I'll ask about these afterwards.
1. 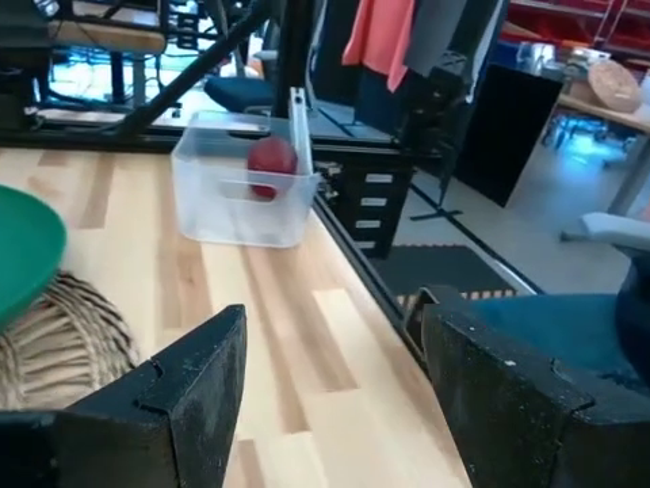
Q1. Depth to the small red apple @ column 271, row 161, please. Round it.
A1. Around 51 cm

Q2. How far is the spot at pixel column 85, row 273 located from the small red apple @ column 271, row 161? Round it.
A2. Around 24 cm

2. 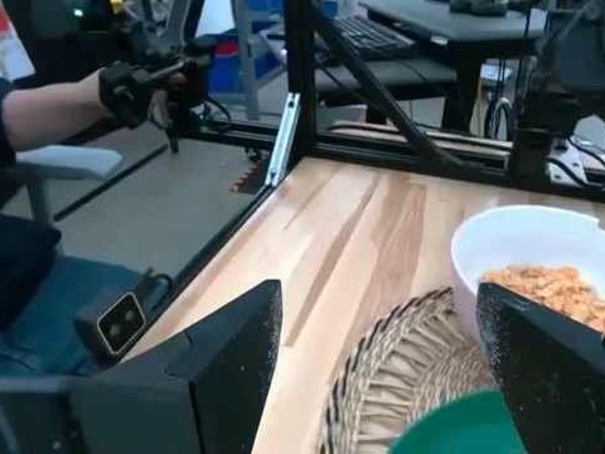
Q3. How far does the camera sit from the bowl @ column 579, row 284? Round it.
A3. Around 36 cm

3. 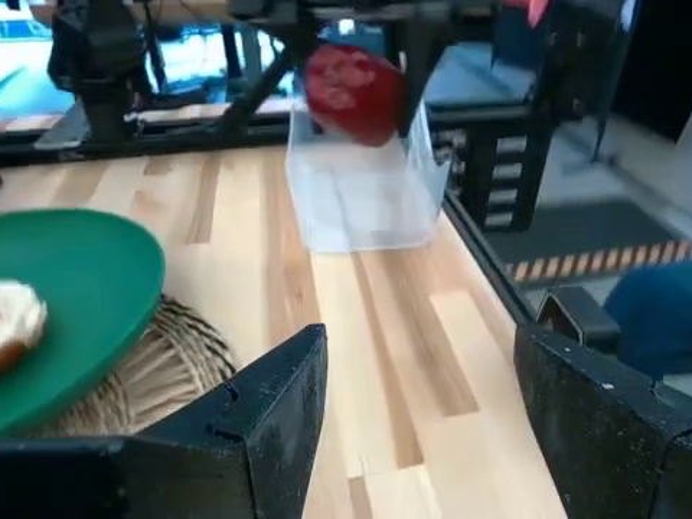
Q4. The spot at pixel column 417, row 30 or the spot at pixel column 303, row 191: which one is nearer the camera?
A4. The spot at pixel column 417, row 30

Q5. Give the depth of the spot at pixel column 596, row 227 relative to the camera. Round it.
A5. Around 200 cm

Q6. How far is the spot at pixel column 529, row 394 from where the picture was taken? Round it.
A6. Around 10 cm

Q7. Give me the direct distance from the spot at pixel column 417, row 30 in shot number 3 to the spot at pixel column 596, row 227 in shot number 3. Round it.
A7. Around 202 cm

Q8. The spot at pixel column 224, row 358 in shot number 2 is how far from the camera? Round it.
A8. Around 7 cm

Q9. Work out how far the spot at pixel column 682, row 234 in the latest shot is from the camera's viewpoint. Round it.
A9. Around 194 cm

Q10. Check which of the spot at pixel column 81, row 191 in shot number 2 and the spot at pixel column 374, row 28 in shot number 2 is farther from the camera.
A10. The spot at pixel column 81, row 191 in shot number 2

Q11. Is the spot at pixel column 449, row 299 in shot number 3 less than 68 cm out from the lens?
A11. Yes

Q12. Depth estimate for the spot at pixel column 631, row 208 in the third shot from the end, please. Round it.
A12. Around 290 cm

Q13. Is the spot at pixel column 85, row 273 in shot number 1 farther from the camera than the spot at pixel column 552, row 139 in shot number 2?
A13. No

